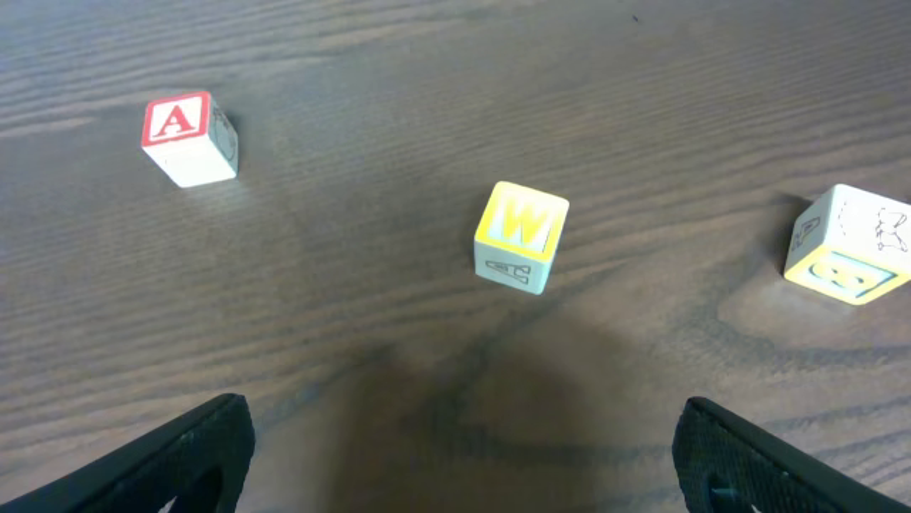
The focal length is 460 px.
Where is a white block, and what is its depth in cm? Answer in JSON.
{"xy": [849, 257], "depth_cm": 16.6}
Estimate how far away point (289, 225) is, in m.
0.217
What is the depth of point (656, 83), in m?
0.249
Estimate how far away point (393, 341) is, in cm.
18.8
